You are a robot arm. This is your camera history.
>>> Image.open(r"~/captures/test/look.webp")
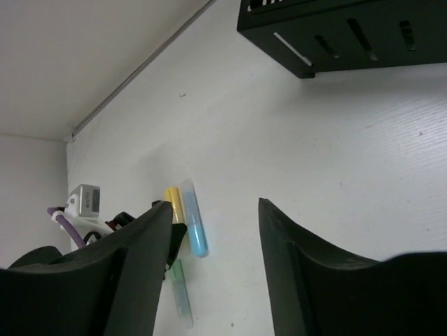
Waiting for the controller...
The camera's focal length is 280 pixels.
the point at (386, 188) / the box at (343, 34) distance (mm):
151
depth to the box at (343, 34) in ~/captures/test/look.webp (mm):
217
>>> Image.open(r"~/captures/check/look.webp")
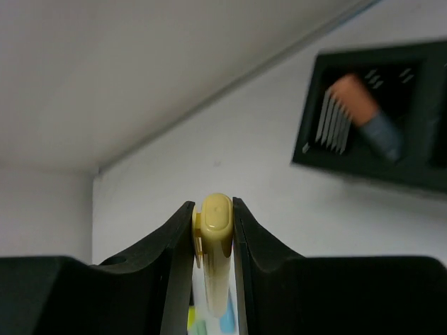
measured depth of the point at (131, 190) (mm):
704
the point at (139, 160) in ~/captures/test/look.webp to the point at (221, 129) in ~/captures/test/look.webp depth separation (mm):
139
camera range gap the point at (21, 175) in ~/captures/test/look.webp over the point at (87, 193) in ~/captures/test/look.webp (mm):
427
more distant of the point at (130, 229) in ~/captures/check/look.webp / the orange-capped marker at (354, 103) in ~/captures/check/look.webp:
point at (130, 229) in ~/captures/check/look.webp
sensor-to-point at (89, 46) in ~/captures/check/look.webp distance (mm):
388
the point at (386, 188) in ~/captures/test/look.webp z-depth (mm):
270
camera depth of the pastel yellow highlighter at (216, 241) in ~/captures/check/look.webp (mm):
116
